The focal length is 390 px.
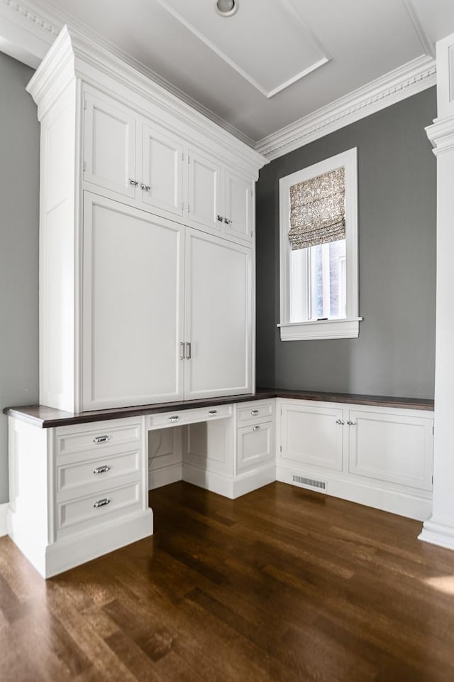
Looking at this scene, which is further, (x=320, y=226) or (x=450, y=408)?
(x=320, y=226)

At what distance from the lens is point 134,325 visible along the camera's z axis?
8.25 ft

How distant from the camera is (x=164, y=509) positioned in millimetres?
2822

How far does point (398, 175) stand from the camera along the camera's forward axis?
3150 millimetres

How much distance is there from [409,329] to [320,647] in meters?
2.26

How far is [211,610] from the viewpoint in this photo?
66.8 inches

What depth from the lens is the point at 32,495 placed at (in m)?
2.14

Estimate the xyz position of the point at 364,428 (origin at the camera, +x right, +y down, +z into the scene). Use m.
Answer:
(1.03, 0.65, 2.91)

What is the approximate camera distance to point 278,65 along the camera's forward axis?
3064mm

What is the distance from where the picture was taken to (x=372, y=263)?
3279mm

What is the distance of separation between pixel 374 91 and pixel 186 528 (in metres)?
3.66

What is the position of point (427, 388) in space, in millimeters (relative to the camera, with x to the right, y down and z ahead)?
(1506, 360, 2945)

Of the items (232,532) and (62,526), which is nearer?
(62,526)

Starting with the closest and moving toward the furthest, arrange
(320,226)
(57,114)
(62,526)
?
(62,526) < (57,114) < (320,226)

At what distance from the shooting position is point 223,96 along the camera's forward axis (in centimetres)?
342

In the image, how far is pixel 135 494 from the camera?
2385 millimetres

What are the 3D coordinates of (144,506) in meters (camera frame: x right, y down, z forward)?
(-0.51, 1.02, 2.42)

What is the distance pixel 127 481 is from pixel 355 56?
11.2 ft

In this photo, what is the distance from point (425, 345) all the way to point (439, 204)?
1.05m

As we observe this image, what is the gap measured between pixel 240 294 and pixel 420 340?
4.78 feet

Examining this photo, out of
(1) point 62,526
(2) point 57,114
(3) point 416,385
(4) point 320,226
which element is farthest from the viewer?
(4) point 320,226

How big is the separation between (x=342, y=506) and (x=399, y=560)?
74 centimetres
